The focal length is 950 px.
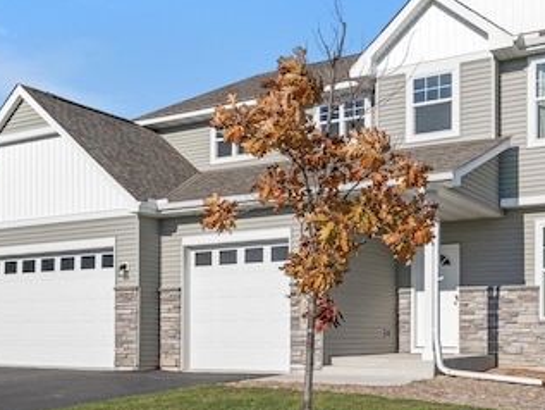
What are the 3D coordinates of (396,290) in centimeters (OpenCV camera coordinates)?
(239, 163, 1828)

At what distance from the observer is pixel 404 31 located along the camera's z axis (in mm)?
17756

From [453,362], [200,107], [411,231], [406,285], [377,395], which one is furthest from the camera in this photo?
[200,107]

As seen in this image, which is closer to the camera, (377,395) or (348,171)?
(348,171)

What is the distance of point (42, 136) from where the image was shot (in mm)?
20134

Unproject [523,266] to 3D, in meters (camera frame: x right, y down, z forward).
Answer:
(4.46, 1.08, 16.74)

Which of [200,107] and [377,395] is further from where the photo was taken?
[200,107]

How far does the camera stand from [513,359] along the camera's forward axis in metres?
16.7

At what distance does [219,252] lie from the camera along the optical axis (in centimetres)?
1794

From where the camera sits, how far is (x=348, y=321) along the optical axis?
16653 mm

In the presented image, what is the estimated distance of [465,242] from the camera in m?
17.5

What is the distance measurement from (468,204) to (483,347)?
2.76 m

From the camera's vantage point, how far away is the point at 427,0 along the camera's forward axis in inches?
688

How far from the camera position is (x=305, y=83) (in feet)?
24.1

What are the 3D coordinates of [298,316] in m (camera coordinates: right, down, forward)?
(0.45, 1.89, 16.31)

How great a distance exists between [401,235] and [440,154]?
9.10 m

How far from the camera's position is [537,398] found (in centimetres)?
1295

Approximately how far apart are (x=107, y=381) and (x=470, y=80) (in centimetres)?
825

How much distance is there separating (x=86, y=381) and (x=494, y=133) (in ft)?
27.1

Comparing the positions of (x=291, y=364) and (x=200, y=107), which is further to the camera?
(x=200, y=107)

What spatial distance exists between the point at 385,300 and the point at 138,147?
6584mm

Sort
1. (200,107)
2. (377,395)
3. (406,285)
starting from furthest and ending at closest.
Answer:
(200,107) → (406,285) → (377,395)

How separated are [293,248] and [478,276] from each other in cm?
358
